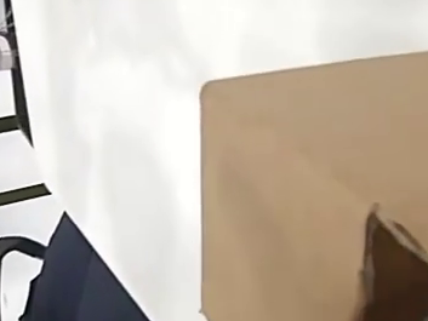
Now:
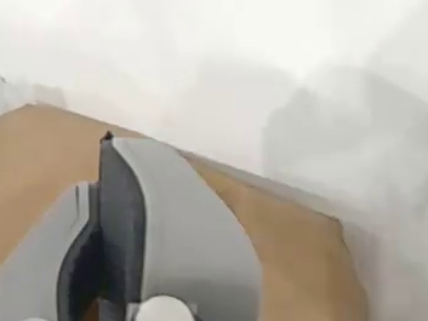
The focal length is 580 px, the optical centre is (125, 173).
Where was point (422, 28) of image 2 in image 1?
out of view
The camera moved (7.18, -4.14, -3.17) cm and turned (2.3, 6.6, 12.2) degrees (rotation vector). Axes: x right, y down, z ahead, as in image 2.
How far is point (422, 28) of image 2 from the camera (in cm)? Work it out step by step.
Match in image 1: out of view, so can't triangulate
Depth: about 10.4 cm
